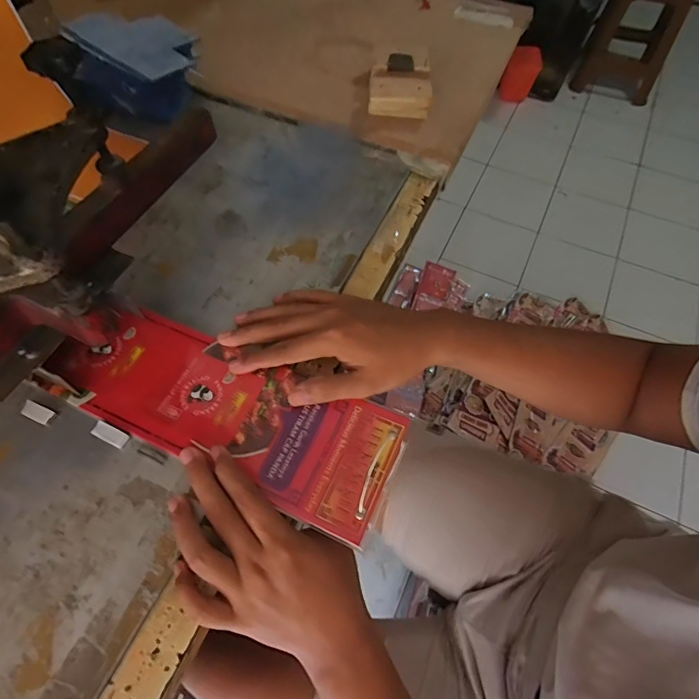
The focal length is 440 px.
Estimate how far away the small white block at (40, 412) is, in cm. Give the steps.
Opposite edges: (23, 406), (51, 420)
Actual size: about 2.6 cm
Apparent size = sqrt((51 - 23)^2 + (420 - 406)^2) = 31 px
Depth = focal length * actual size / apparent size = 440 * 2.6 / 31 = 36.9 cm
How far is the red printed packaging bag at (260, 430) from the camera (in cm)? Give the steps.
Opposite edges: (67, 328), (386, 481)
Actual size: about 29.9 cm
Apparent size = sqrt((386 - 67)^2 + (481 - 328)^2) = 354 px
Depth = focal length * actual size / apparent size = 440 * 29.9 / 354 = 37.2 cm
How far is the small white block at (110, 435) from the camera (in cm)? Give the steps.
Opposite edges: (94, 426), (126, 444)
Actual size: about 3.0 cm
Apparent size = sqrt((126 - 94)^2 + (444 - 426)^2) = 37 px
Depth = focal length * actual size / apparent size = 440 * 3.0 / 37 = 35.7 cm
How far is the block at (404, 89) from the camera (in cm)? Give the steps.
Opposite edges: (404, 49), (404, 118)
Actual size: about 9.1 cm
Apparent size = 118 - 49 = 69 px
Depth = focal length * actual size / apparent size = 440 * 9.1 / 69 = 58.0 cm
